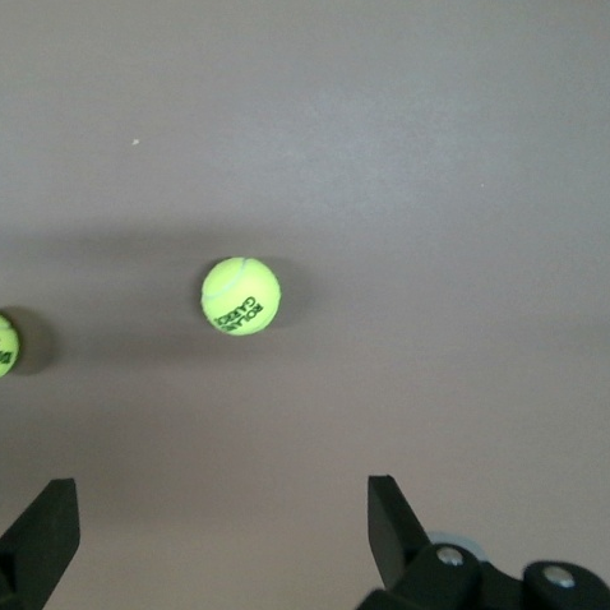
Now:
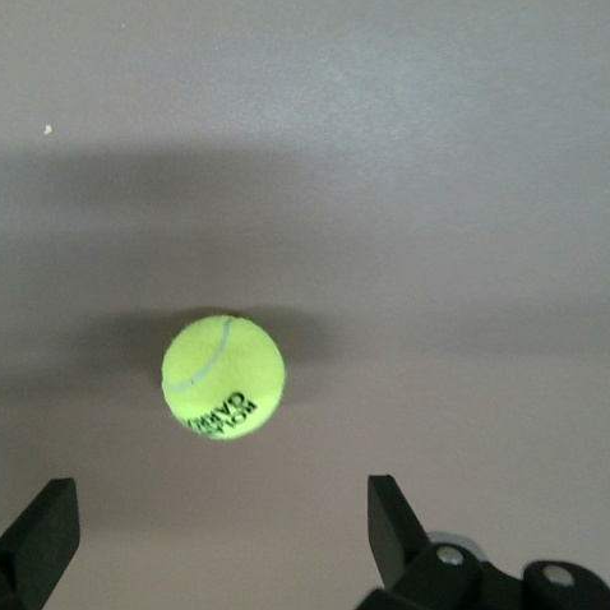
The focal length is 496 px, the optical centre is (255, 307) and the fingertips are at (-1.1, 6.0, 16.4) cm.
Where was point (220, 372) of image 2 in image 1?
[240, 286]
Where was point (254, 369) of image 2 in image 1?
[262, 284]
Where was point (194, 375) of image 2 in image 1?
[224, 287]
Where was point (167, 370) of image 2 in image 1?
[206, 287]
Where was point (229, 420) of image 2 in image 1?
[245, 315]
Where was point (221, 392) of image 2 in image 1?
[240, 296]
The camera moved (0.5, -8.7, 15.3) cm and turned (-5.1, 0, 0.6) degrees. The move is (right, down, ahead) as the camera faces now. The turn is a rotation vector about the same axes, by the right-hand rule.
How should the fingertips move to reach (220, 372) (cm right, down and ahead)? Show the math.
Match in image 1: (240, 286)
Lens distortion: small
With the camera's turn undone = (240, 286) rotated by (5.1, 0, -0.6) degrees = (239, 242)
Shift in y = 242 - 372 = -130 px
Pixels from centre = 242 - 307 = -65 px
Depth = (focal length × move down - pixels from centre × move ahead) / shift = (496 × (-8.7) - (-65) × 15.3) / (-130) = (-4315.2 - (-994.5)) / (-130) = -3320.7 / (-130) = 25.5 cm
Right of the camera = (x - centre x) × depth / focal length = (220 - 255) × 25.5 / 496 = -1.8 cm
Down from the camera = (y - centre y) × depth / focal length = (372 - 307) × 25.5 / 496 = 3.3 cm
Offset = (right, down, depth) - fingertips = (-1.8, 3.3, 25.5) - (-1.1, 6.0, 16.4) = (-0.7, -2.7, 9.1) cm
Between the fingers? no
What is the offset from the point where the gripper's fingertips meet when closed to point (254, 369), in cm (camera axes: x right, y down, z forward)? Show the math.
Match in image 1: (262, 284)
Lens distortion: small
With the camera's turn undone = (262, 284) rotated by (5.1, 0, -0.6) degrees = (262, 239)
Shift in y = 239 - 369 = -130 px
Pixels from centre = 239 - 307 = -68 px
Depth = (focal length × move down - pixels from centre × move ahead) / shift = (496 × (-8.7) - (-68) × 15.3) / (-130) = (-4315.2 - (-1040.4)) / (-130) = -3274.8 / (-130) = 25.2 cm
Right of the camera = (x - centre x) × depth / focal length = (254 - 255) × 25.2 / 496 = -0.1 cm
Down from the camera = (y - centre y) × depth / focal length = (369 - 307) × 25.2 / 496 = 3.1 cm
Offset = (right, down, depth) - fingertips = (-0.1, 3.1, 25.2) - (-1.1, 6.0, 16.4) = (1.0, -2.9, 8.8) cm
Between the fingers? no
